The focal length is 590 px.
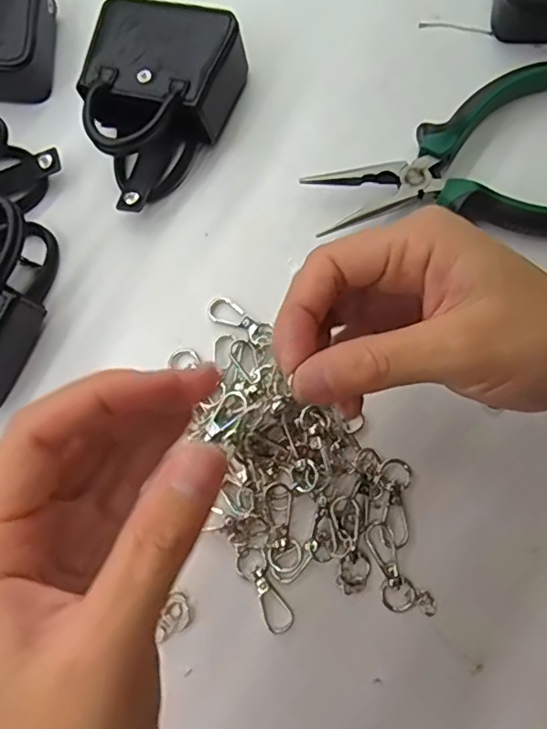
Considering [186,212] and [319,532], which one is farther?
[186,212]

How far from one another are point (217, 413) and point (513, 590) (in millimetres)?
160

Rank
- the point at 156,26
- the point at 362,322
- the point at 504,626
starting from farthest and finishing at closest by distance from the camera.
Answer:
the point at 156,26 → the point at 504,626 → the point at 362,322

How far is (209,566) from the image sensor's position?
0.915ft

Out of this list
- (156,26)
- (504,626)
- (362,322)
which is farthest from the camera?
(156,26)

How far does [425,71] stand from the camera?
329mm

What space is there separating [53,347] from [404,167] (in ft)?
0.673

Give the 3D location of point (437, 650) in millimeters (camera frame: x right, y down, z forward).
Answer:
(73, 127, 264)

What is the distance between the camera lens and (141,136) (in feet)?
0.958

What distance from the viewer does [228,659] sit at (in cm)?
27.4

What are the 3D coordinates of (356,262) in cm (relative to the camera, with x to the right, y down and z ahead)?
(2.8, -3.5, 20.1)

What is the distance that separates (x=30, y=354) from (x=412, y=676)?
240 millimetres

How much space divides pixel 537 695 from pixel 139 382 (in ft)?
0.728

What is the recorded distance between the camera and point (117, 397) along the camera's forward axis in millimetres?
174

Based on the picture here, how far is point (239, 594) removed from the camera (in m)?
0.276

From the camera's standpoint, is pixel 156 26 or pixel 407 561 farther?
pixel 156 26

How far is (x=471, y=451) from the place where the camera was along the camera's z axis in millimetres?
283

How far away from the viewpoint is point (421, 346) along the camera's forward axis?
0.188m

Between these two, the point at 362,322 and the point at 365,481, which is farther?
the point at 365,481

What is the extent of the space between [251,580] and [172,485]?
0.466 feet

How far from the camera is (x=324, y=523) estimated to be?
0.904 ft

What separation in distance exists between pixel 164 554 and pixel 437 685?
6.98 inches

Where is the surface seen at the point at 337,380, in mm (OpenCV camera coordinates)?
(21, 5, 194)
